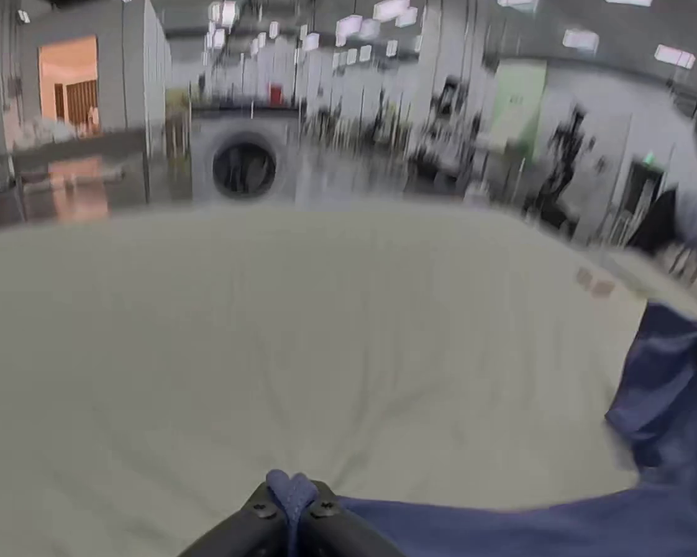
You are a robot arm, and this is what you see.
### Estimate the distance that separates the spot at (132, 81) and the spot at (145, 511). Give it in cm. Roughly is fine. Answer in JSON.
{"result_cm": 687}

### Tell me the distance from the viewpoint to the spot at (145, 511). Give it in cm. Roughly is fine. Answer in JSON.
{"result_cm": 18}

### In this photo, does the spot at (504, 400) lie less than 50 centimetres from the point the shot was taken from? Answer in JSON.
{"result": true}

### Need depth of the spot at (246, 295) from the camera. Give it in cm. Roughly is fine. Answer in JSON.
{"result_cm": 46}

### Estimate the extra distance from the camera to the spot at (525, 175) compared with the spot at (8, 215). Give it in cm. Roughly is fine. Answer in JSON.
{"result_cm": 229}

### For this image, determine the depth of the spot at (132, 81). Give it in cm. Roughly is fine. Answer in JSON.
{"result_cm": 479}

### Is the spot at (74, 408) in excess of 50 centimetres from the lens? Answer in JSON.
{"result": false}

